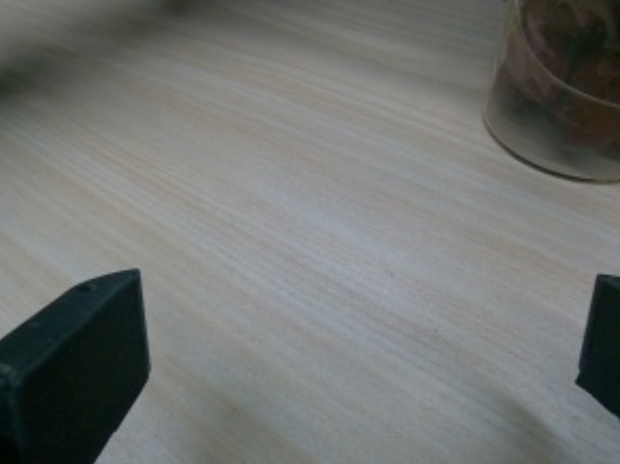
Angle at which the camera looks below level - 51°
